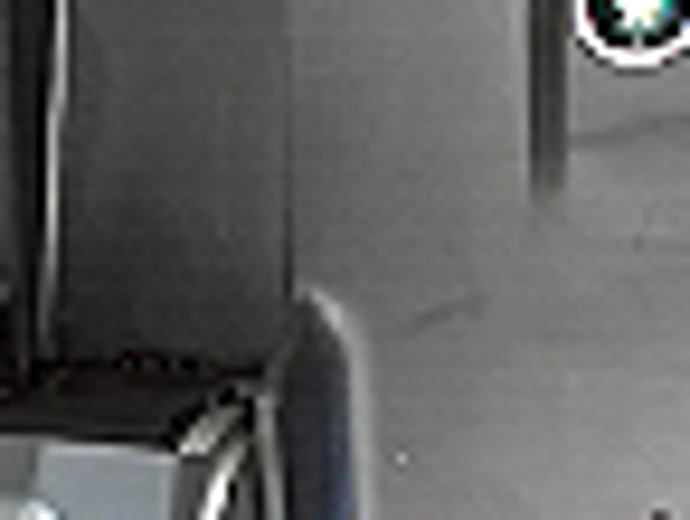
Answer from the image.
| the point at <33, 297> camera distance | 536 mm |
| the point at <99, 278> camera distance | 535 mm |
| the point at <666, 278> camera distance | 379 mm |
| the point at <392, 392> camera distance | 423 mm |
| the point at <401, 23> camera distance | 415 mm |
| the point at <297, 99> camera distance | 438 mm |
